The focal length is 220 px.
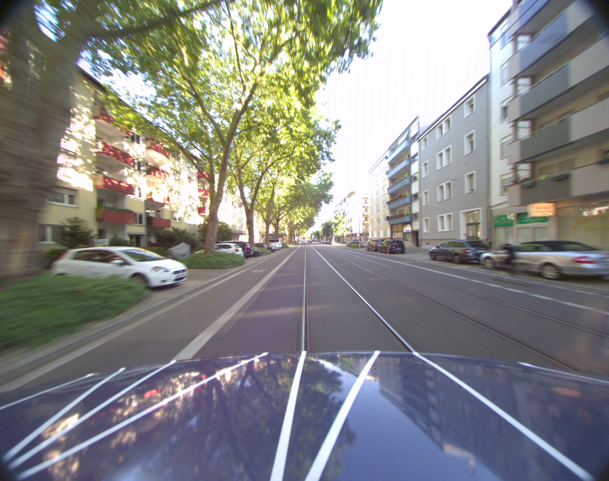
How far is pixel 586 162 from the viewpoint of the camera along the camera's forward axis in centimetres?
1161

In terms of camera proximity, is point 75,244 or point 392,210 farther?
point 392,210

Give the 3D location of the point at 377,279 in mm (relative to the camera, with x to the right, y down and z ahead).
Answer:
(2920, 1552, 8637)

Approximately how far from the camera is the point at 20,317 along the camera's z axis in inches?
144

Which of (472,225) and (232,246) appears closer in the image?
(232,246)

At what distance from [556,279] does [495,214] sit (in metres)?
11.8

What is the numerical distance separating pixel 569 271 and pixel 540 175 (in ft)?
34.3

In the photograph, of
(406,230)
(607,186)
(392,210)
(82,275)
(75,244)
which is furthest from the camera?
(392,210)

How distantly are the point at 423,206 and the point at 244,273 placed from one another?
25.0 m

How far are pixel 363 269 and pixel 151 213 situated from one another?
25.9 metres

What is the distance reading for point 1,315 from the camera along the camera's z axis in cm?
355

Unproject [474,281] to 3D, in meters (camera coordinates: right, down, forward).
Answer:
(6.38, 1.55, 8.10)

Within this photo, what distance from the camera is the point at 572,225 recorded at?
40.4 feet

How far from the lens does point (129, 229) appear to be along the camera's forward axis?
21.0 m

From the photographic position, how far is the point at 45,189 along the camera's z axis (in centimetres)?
445

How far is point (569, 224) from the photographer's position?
1253 cm

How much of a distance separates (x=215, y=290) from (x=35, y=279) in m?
4.22

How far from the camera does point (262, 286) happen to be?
8066 mm

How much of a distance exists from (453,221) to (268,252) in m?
19.8

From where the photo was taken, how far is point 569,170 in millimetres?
12483

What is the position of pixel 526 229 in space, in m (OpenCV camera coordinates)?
(15.26, -0.76, 14.91)

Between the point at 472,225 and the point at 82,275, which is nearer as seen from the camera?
the point at 82,275

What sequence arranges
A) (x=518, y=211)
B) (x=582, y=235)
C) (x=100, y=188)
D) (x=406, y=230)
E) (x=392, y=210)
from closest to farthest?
1. (x=582, y=235)
2. (x=518, y=211)
3. (x=100, y=188)
4. (x=406, y=230)
5. (x=392, y=210)
